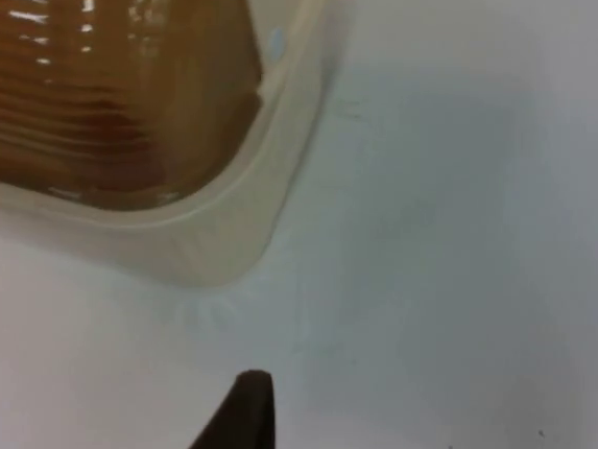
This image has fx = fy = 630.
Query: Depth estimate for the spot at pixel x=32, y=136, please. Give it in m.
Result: I'd estimate 0.317 meters.
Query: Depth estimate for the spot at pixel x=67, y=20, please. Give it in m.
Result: I'd estimate 0.291 meters.
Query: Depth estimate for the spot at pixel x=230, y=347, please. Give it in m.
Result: I'd estimate 0.437 meters.
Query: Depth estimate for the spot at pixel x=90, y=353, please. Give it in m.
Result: I'd estimate 0.444 meters.
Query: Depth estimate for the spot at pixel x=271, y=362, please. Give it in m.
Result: I'd estimate 0.429 meters.
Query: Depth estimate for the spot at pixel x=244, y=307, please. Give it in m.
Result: I'd estimate 0.449 meters.
